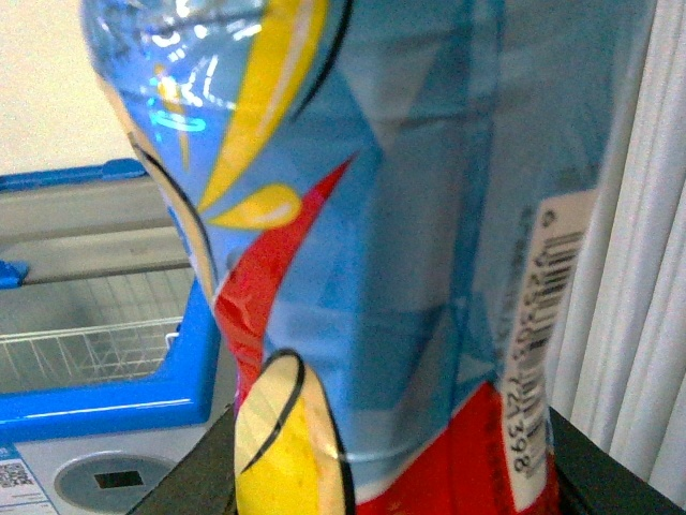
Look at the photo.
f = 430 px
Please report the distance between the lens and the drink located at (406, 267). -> 56 mm
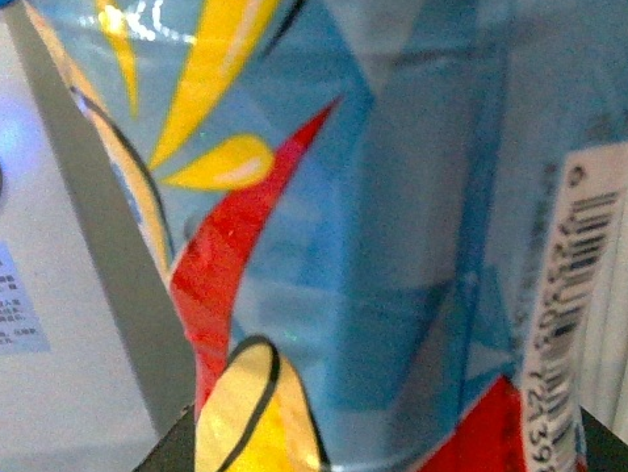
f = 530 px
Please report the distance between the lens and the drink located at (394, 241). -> 58 mm
